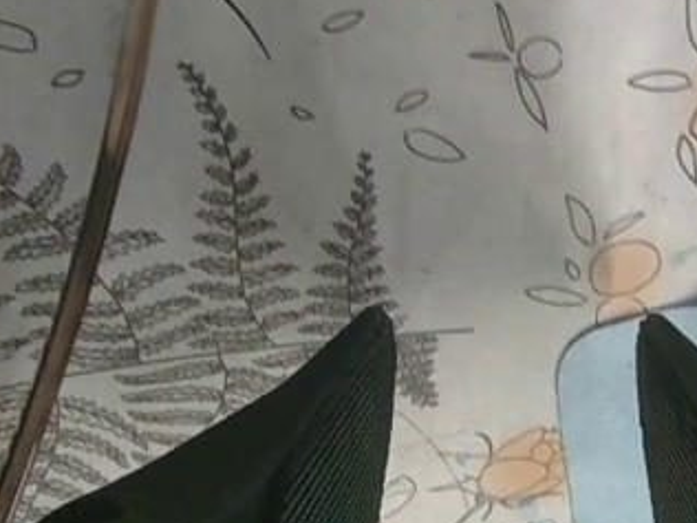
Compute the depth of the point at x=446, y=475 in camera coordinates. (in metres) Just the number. 0.176
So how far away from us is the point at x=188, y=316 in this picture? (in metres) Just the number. 0.155
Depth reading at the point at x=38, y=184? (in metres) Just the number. 0.142
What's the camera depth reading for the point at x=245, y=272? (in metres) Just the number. 0.152
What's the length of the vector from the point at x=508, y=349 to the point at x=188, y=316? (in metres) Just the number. 0.053
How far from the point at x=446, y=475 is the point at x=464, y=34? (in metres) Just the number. 0.083
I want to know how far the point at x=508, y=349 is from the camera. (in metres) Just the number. 0.164
